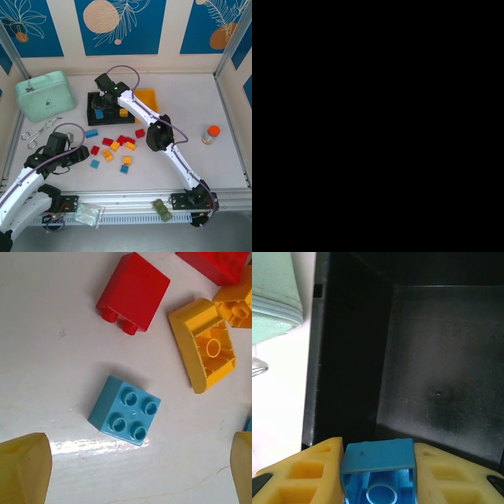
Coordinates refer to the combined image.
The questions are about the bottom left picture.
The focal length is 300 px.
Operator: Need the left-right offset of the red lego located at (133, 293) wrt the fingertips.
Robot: 4 mm left
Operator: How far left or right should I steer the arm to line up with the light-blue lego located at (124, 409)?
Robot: 9 mm left
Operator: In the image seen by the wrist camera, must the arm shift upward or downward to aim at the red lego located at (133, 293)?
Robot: up
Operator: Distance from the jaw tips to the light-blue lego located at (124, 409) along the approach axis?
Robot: 72 mm
